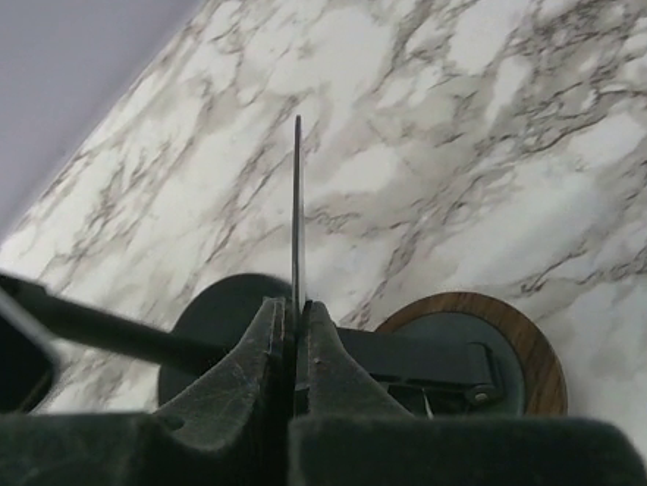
Camera distance of pixel (245, 398)? Reply in plain English.
Answer:
3.3 inches from the camera.
I'm trying to tell which is farther from the camera, pixel (559, 319) or pixel (153, 215). Reply in plain English.
Answer:
That's pixel (153, 215).
What's the range from the camera to pixel (6, 88)? Reply in plain English.
Answer:
It's 19.3 inches away.
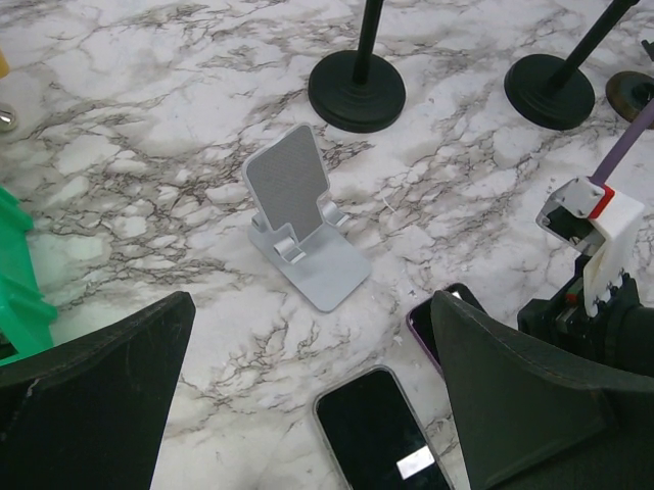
Camera distance of pixel (275, 163)? Reply in plain English.
Answer:
11.1 inches from the camera.
I'm trying to tell which is farther from the camera, pixel (265, 129) or pixel (146, 450). Reply in plain English.
Answer:
That's pixel (265, 129).
What's the range from the camera to pixel (525, 393)? Reply in plain English.
Answer:
It's 3.1 inches away.
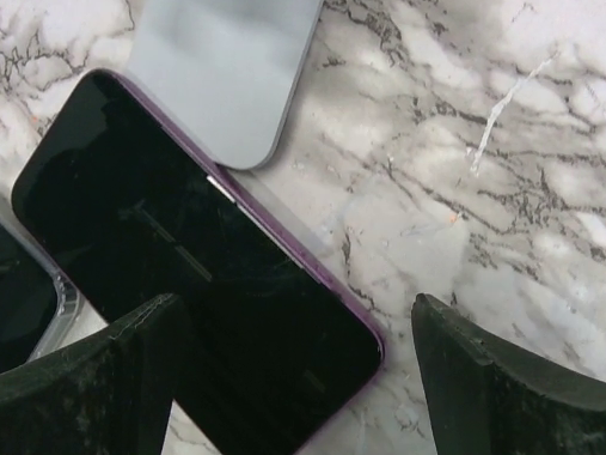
Camera distance of pixel (603, 99)? Reply in plain English.
Answer:
5.4 inches from the camera.
I'm trying to tell which is farther from the camera, pixel (53, 338) or pixel (177, 320). Reply in plain English.
Answer:
That's pixel (53, 338).
What's the range from the camera to pixel (170, 293)? Reply in plain English.
Answer:
It's 5.8 inches away.
